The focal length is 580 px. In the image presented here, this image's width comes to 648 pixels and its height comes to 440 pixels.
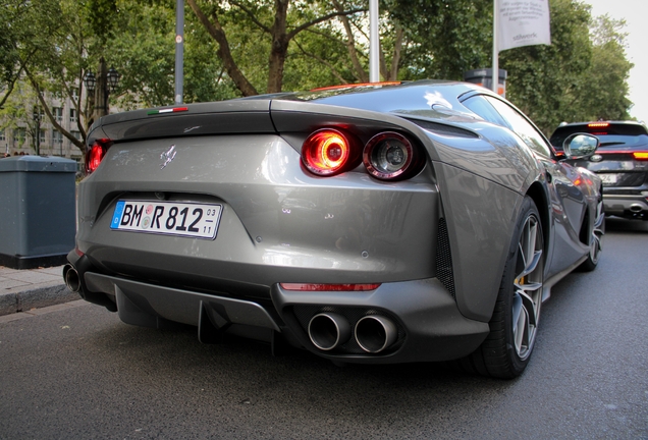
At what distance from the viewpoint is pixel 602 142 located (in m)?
8.76

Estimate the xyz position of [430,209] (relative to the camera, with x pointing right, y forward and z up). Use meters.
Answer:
(0.38, 2.05, 0.04)

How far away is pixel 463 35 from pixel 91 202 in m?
15.3

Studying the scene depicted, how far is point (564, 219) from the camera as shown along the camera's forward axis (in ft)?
12.2

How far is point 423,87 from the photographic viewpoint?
2920 mm

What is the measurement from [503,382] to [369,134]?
1.33m

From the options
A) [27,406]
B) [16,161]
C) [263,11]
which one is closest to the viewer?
[27,406]

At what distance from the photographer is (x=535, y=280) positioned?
121 inches

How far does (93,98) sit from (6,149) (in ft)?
135

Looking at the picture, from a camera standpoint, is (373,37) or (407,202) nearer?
(407,202)

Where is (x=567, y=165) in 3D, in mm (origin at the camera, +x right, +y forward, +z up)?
(1849, 4391, 415)

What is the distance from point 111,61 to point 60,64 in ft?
8.66

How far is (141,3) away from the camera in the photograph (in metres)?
17.4

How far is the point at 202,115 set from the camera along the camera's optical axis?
2289 millimetres

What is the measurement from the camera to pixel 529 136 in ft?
12.2

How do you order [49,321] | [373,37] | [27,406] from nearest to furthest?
[27,406] → [49,321] → [373,37]

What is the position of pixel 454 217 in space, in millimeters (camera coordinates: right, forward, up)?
(476, 2100, 9)

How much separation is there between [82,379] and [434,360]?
1.63 metres

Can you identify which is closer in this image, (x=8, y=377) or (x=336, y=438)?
(x=336, y=438)

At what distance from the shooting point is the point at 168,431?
7.02 feet

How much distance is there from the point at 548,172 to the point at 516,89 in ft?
83.4

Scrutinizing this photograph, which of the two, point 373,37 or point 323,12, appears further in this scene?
point 323,12

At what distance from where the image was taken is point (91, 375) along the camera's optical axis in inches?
107
